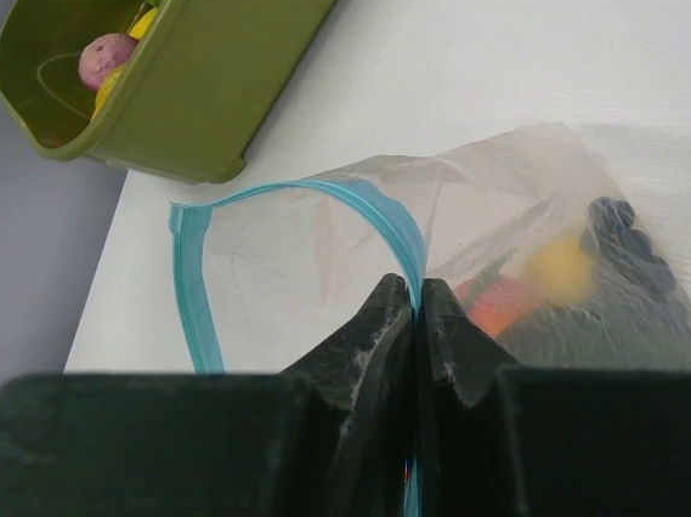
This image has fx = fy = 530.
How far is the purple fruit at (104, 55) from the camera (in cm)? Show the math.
Actual size: about 6.8 cm
Endpoints: (81, 78), (127, 34)
Size in the image = sqrt((127 - 81)^2 + (78 - 34)^2) = 64 px
Distance from the camera = focal length * actual size / size in the image = 530 * 6.8 / 64 = 56.3 cm
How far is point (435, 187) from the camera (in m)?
0.429
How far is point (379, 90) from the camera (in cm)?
50.0
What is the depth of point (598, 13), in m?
0.409
